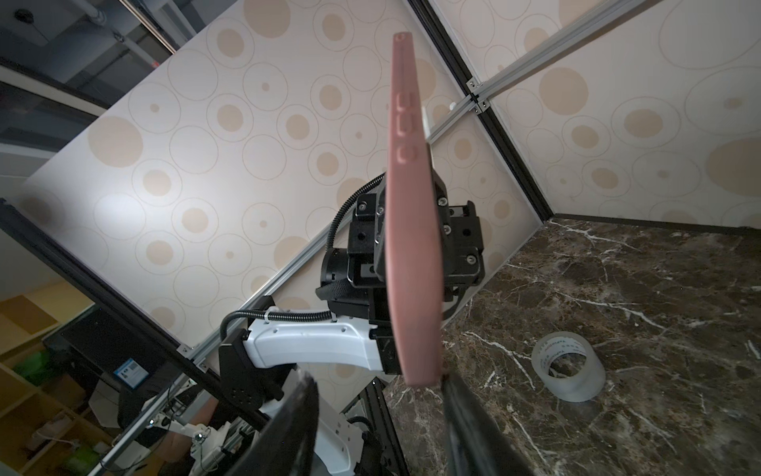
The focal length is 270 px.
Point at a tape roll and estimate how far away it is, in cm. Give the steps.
Location: (577, 387)
Endpoints: (545, 384), (592, 349)
Size in the image = sqrt((592 - 545)**2 + (384 - 349)**2) = 59 px
Real size ~ 9.3 cm
Depth = focal length * real size / size in the image = 270 * 9.3 / 59 = 42.6 cm
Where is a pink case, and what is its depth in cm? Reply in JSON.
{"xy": [413, 235], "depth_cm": 5.5}
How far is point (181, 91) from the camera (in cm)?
61.4
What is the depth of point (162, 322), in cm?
66.9
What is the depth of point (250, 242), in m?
0.693
